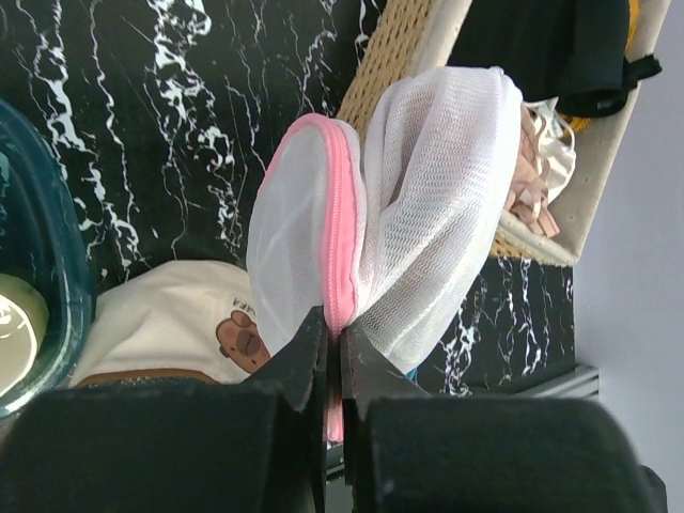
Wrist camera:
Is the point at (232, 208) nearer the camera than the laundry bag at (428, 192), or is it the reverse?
laundry bag at (428, 192)
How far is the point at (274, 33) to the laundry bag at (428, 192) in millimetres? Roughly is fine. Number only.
404
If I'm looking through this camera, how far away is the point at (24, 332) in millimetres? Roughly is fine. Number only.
280
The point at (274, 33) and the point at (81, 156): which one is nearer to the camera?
point at (81, 156)
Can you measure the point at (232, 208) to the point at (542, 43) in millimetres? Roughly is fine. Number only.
353
